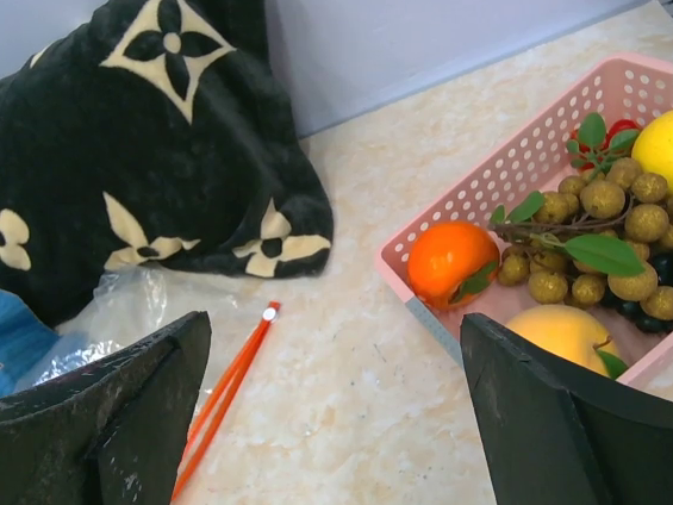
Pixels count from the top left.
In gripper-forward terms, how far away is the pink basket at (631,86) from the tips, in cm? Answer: 31 cm
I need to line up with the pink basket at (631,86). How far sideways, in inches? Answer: 10 in right
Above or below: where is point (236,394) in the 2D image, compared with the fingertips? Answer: below
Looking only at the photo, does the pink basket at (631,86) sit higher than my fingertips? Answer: yes
